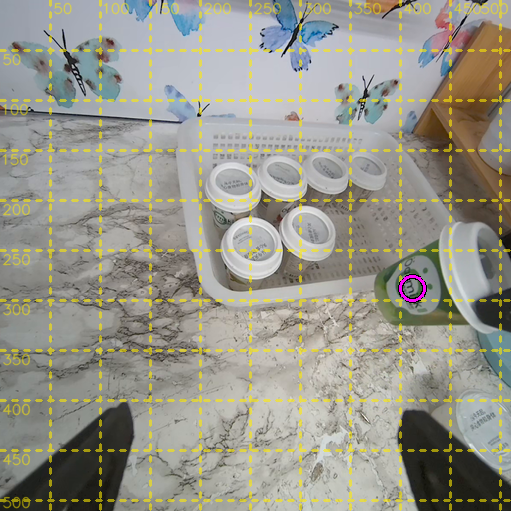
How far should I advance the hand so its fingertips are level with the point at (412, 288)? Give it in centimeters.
About 10.5cm.

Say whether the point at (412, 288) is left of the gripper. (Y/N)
N

